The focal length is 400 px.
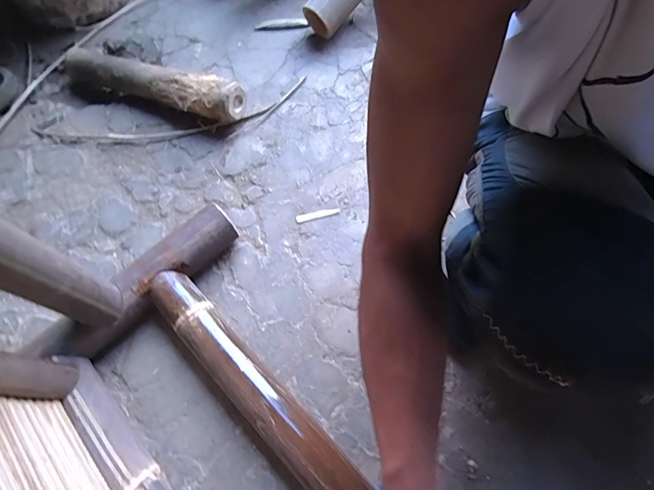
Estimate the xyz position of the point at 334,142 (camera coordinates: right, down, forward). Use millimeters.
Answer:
(13, -185, 718)

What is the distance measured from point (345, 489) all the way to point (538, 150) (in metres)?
0.407

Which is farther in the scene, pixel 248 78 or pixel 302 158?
pixel 248 78

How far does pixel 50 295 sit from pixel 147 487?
0.811 ft

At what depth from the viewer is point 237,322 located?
59.2cm

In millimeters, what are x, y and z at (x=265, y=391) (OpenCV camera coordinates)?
(-77, 182, 498)

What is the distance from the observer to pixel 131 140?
73.2cm

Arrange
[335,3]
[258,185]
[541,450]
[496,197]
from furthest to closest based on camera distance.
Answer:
[335,3] > [258,185] > [541,450] > [496,197]

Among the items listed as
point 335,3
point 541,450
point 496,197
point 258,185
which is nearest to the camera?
point 496,197

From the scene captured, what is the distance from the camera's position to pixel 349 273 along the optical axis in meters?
0.619

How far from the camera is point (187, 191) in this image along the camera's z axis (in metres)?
0.697

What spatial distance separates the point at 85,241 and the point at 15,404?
30.1 cm

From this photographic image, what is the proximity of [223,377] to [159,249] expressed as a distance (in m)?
0.204

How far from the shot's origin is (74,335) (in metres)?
0.529

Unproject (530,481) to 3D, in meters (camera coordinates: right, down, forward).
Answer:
(0.251, 0.293, 0.499)

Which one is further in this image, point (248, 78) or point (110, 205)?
point (248, 78)

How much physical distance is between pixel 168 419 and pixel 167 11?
32.20 inches

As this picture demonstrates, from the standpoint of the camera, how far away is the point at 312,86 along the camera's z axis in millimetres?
770

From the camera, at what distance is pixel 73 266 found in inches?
17.70

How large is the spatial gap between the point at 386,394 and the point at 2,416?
392mm

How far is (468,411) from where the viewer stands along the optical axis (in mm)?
535

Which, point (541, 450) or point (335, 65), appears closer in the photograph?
point (541, 450)

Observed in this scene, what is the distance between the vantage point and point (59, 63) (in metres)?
0.794
